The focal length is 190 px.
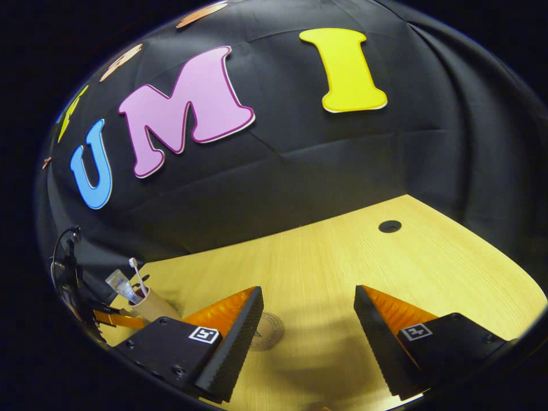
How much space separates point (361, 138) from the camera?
1.201 ft

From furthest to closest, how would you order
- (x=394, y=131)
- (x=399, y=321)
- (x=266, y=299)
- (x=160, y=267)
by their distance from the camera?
(x=160, y=267)
(x=394, y=131)
(x=266, y=299)
(x=399, y=321)

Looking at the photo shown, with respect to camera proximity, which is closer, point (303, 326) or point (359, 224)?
point (303, 326)

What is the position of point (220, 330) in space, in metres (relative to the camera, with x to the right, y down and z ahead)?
(-0.035, 0.081, 0.079)

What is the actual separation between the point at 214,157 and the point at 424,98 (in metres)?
0.58

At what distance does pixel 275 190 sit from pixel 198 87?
1.149ft

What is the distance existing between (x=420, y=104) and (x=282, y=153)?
0.41 m

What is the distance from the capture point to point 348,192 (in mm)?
437

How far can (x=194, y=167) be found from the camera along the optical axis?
0.41 metres

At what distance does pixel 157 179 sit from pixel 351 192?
518mm

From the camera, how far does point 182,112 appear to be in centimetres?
33.5

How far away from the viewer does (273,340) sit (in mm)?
190

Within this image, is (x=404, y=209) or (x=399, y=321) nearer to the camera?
(x=399, y=321)

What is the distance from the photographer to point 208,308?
0.345 feet

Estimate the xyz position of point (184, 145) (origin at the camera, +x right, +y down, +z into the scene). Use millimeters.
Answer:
(-217, -160, 375)

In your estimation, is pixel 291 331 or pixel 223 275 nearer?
pixel 291 331

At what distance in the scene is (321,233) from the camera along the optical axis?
0.43 m

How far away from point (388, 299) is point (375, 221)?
328 mm

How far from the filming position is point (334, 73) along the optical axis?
0.958ft

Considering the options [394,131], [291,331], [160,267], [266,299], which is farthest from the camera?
[160,267]

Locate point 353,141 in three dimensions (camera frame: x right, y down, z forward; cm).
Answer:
(17.9, -17.2, 37.2)

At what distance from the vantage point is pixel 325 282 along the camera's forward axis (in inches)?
10.46

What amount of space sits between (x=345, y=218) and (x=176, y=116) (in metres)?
0.52
